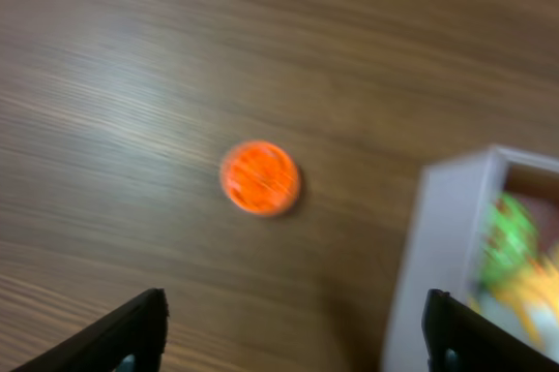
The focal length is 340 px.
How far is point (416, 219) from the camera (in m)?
0.265
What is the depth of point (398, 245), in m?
0.265
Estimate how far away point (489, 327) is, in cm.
7.0
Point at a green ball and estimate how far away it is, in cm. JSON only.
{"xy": [509, 243], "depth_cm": 20.3}
